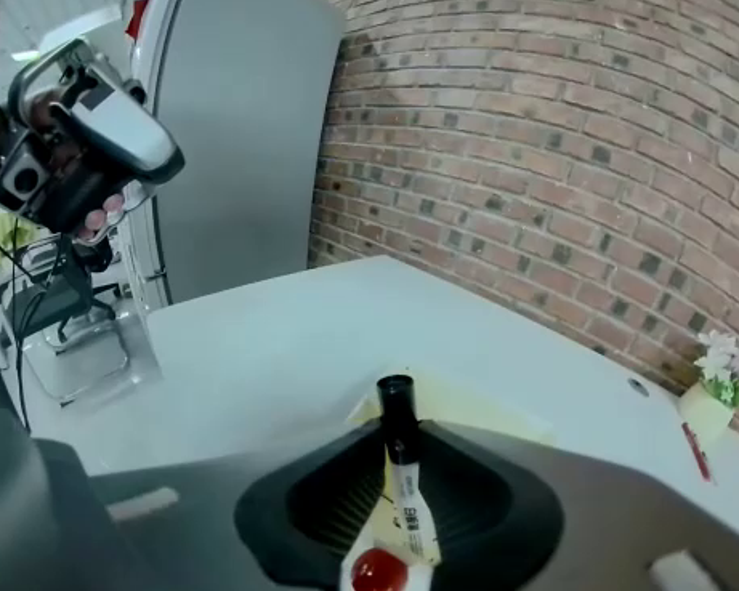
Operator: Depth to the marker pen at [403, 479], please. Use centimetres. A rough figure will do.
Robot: 10 cm
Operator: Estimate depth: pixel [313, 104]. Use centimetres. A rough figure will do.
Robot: 63 cm
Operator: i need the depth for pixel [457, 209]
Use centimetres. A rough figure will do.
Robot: 56 cm
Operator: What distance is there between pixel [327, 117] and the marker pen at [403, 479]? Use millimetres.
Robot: 991 mm
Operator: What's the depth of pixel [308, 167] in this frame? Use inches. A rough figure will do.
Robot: 29 in
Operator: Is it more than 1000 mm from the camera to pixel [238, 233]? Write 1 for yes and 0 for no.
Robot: 0
